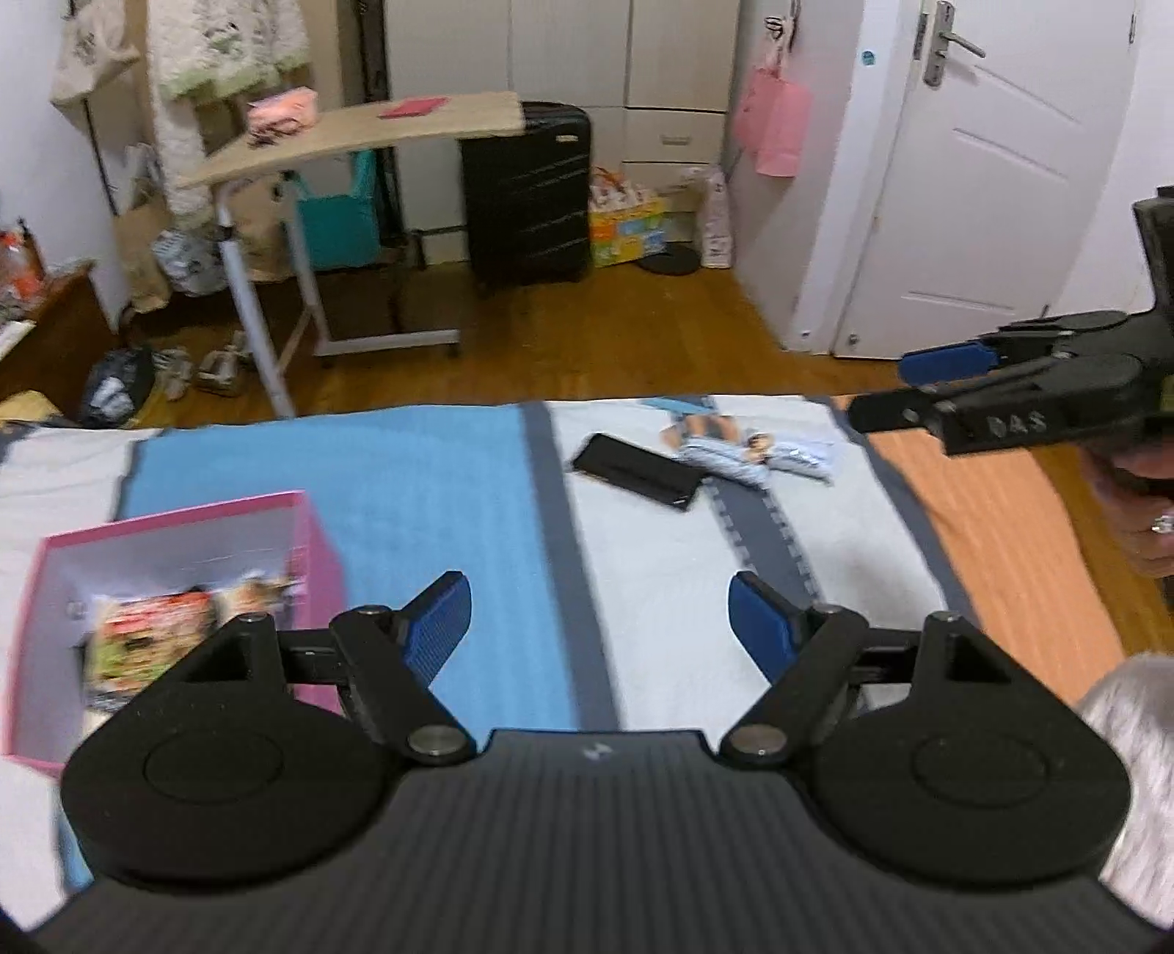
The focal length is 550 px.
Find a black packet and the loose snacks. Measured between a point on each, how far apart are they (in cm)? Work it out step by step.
Black packet: pixel (637, 469), depth: about 50.6 cm
Loose snacks: pixel (748, 443), depth: about 53.4 cm
Gap in the image plane: about 11.7 cm
Depth gap = 53.4 - 50.6 = 2.8 cm
Total distance = sqrt(gap in the image plane^2 + depth gap^2) = sqrt(11.7^2 + 2.8^2) = 12.0 cm
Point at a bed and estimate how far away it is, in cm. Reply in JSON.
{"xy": [412, 469], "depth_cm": 50.9}
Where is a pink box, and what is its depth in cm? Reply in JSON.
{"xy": [220, 514], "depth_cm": 34.0}
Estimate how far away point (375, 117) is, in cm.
78.8
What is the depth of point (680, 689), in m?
0.370
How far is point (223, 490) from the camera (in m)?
0.476
